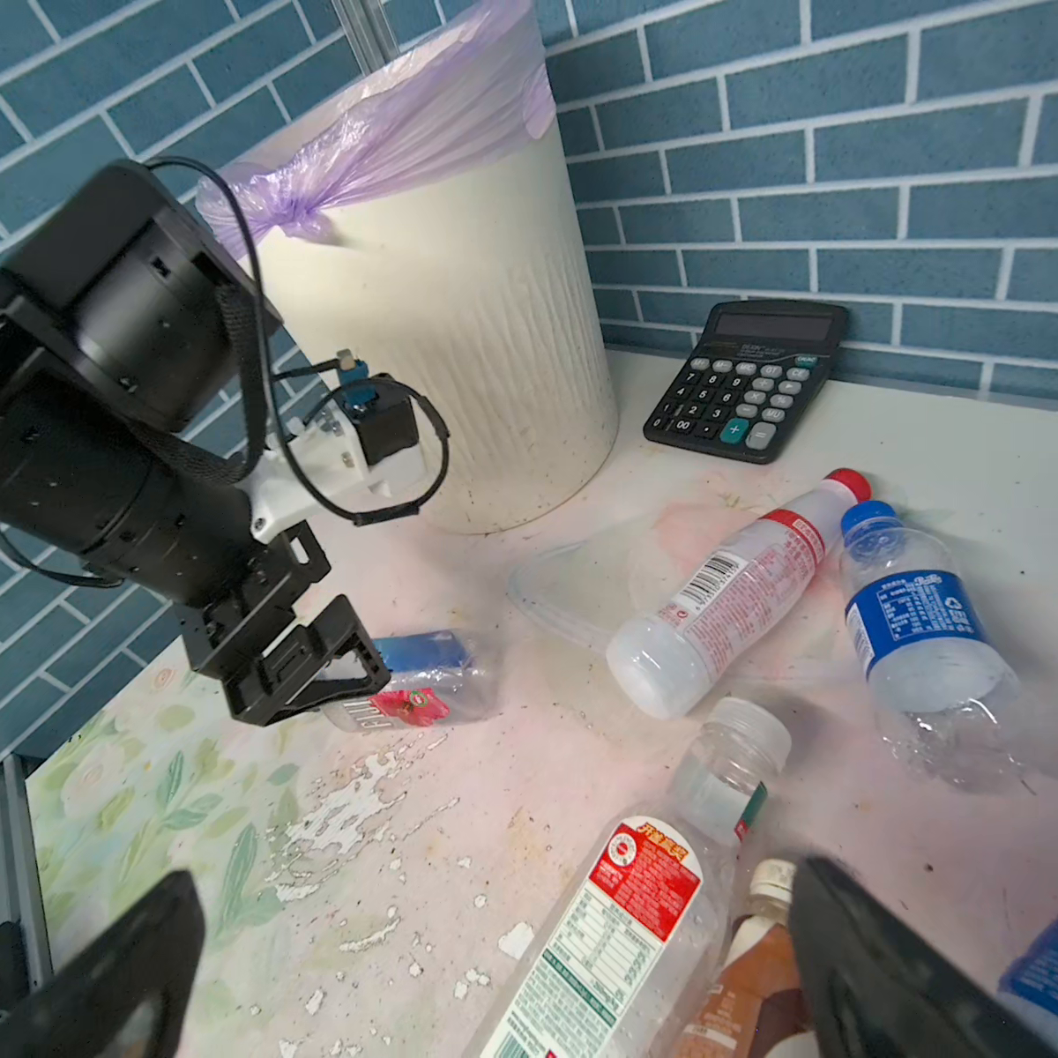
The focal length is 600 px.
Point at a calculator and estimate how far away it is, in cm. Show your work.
Position in the image: (730, 409)
Opposite edges: (705, 453), (794, 301)
Size in the image = sqrt((794 - 705)^2 + (453 - 301)^2) = 176 px
Actual size ≈ 15.4 cm
Depth = focal length * actual size / size in the image = 600 * 15.4 / 176 = 52.5 cm
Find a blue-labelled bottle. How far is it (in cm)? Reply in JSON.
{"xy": [947, 689], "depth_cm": 26.4}
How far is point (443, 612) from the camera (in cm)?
50.4
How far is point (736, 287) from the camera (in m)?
0.546
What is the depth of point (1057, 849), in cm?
26.1
